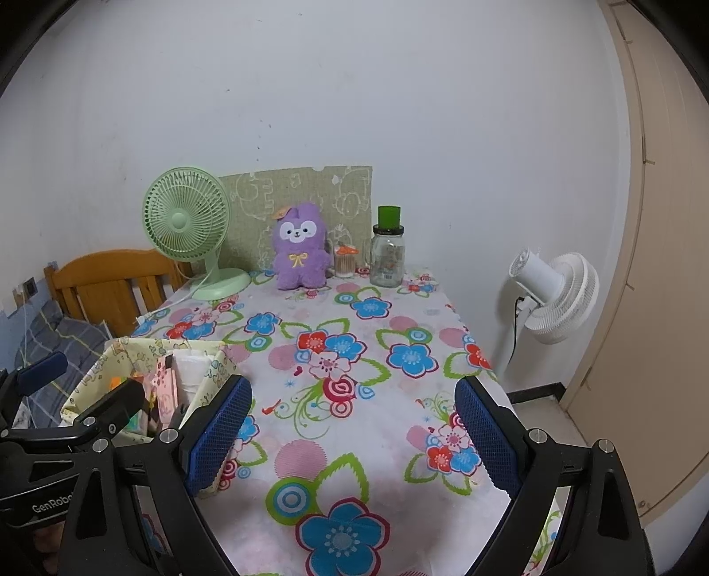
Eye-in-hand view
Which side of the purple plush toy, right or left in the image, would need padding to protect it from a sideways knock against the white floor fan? right
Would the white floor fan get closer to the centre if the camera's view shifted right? yes
